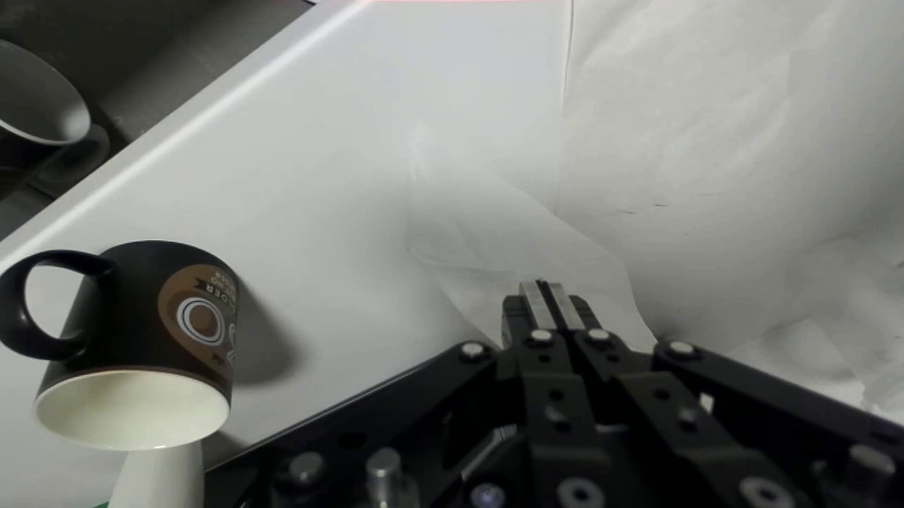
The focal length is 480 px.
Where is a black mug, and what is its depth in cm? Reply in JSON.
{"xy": [136, 385], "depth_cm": 24.3}
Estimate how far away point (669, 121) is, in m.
0.300
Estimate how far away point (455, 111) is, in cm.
26.4
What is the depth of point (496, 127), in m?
0.277
